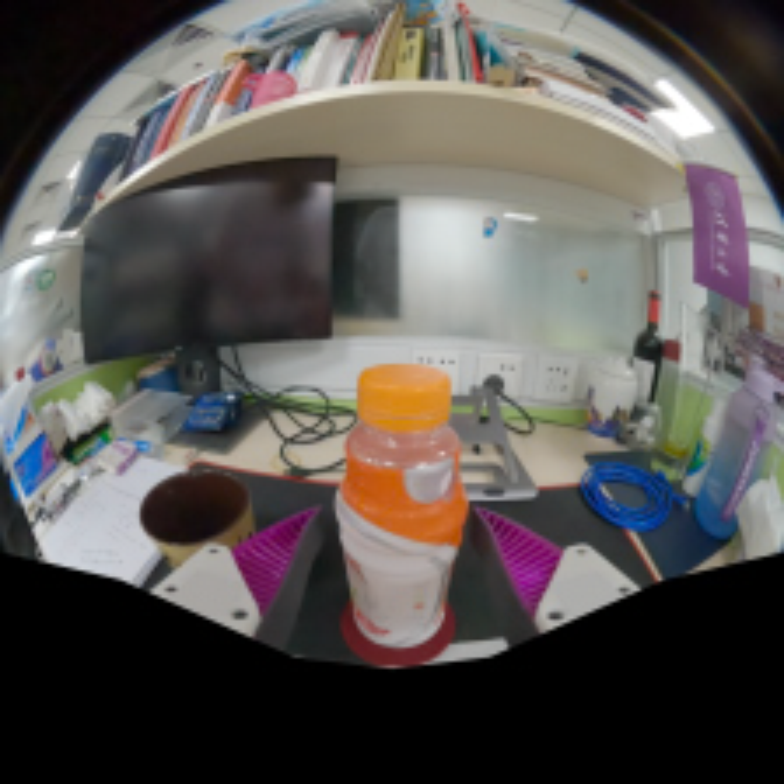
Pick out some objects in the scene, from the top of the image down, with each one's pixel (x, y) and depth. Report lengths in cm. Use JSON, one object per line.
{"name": "black computer monitor", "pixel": [243, 253], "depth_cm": 41.4}
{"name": "clear plastic box", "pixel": [155, 418], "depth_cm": 38.7}
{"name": "brown cup", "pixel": [180, 516], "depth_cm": 18.5}

